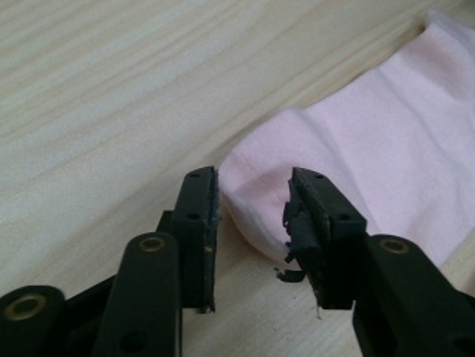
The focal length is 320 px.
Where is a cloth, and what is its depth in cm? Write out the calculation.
Pixel: (420, 139)
Edges: (346, 88), (452, 249)
Size in pixels = √((452 − 346)² + (249 − 88)²) = 193 px
True size ≈ 8.2 cm
Depth = focal length × true size / size in pixels = 320 × 8.2 / 193 = 13.6 cm
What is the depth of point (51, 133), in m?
0.124
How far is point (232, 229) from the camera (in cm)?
11.9
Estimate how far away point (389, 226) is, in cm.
11.7
